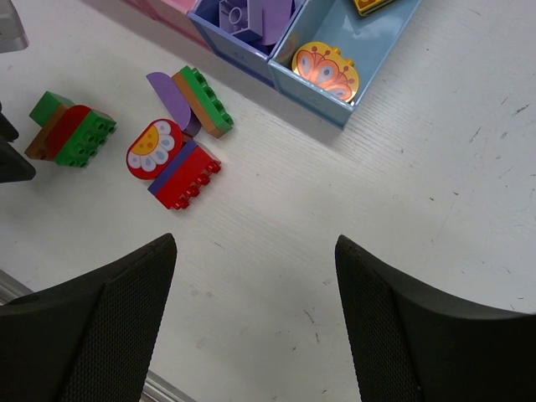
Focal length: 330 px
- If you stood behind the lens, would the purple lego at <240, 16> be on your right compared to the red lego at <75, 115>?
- Yes.
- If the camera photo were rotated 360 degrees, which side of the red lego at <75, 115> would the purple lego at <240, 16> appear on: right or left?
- Right.
